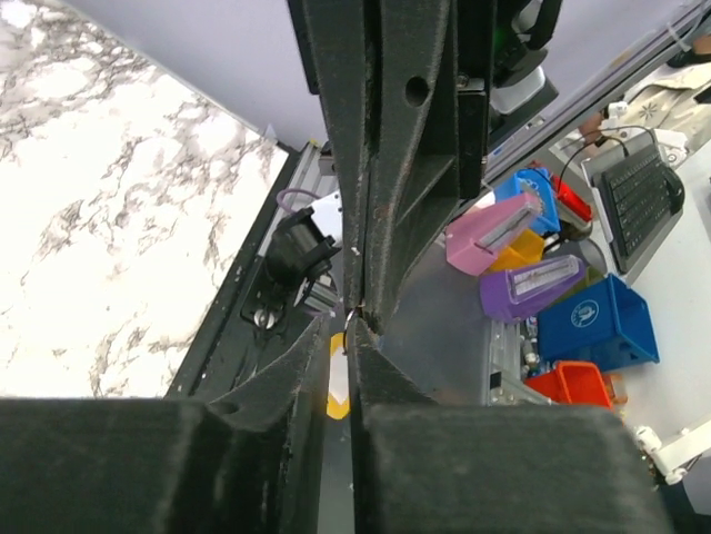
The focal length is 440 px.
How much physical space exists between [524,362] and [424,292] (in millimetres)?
1675

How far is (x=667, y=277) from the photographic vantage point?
2.327 metres

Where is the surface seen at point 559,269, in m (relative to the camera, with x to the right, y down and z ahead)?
(0.391, -0.005, 0.843)

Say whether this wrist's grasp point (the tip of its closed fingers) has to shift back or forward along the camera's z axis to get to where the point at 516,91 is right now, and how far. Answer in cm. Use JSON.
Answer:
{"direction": "forward", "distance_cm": 29.1}

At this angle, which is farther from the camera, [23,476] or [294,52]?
[294,52]

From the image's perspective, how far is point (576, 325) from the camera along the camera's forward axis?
2.245 m

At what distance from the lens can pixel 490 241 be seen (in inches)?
35.10

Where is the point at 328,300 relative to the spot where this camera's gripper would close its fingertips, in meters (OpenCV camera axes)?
(-0.042, 0.027, 0.551)

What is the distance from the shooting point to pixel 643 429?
826mm

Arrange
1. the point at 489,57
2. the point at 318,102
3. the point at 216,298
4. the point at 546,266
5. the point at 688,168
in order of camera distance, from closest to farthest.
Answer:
1. the point at 489,57
2. the point at 216,298
3. the point at 318,102
4. the point at 546,266
5. the point at 688,168

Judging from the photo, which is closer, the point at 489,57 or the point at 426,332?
the point at 489,57

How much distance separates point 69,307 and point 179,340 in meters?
0.129

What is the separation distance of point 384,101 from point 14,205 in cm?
56.3

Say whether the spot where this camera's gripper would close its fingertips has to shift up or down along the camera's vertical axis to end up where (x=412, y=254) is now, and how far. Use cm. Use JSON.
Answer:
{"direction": "up", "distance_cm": 2.6}

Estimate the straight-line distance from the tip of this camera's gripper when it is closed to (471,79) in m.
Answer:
0.109

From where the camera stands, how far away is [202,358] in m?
0.565

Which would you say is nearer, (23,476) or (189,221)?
(23,476)

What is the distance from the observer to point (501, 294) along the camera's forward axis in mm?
911

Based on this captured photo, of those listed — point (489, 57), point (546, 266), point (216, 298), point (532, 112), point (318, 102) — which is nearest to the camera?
point (489, 57)

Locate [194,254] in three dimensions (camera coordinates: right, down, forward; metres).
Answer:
(-0.234, -0.026, 0.622)

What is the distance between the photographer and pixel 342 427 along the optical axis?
0.032 metres

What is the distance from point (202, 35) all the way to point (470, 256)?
648mm

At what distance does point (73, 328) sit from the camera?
1.628 ft

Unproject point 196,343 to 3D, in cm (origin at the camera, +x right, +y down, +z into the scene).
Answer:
(-21.3, 9.3, 56.9)

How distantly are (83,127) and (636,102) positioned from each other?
5.143ft

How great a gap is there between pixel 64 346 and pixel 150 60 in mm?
505

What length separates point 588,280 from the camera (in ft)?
8.109
